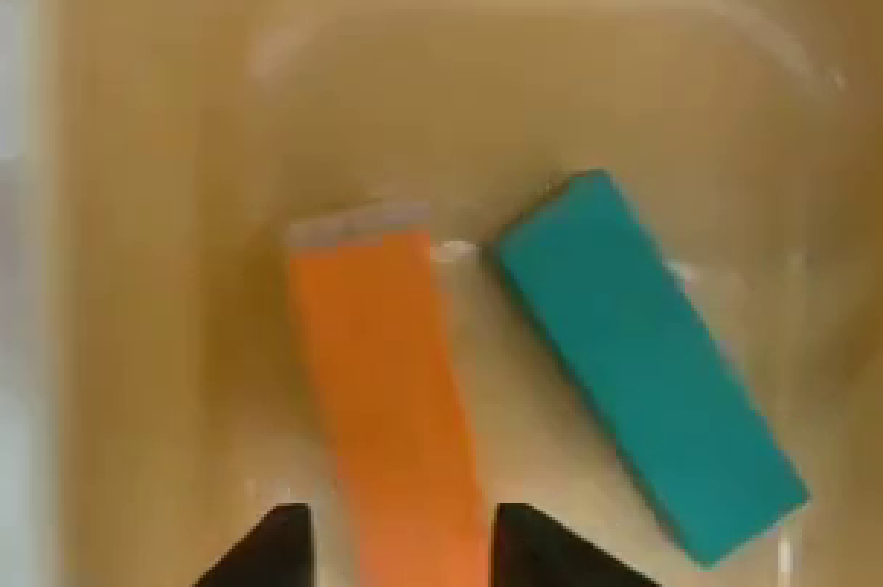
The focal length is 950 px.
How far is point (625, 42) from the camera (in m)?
0.177
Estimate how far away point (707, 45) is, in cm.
17.7
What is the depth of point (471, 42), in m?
0.176
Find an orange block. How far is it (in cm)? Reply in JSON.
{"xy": [373, 315], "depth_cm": 15.9}
